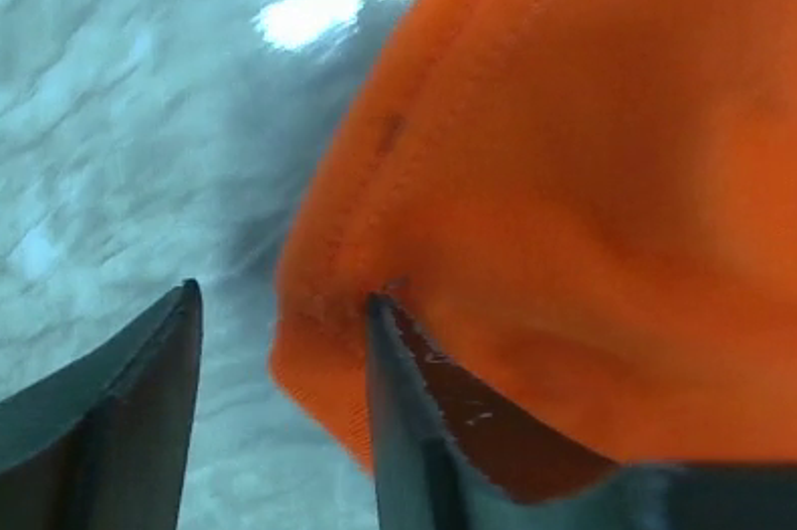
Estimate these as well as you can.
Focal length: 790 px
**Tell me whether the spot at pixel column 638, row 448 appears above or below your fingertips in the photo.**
below

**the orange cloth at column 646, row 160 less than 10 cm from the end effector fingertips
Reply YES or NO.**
YES

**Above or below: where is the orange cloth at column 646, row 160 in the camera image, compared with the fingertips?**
above

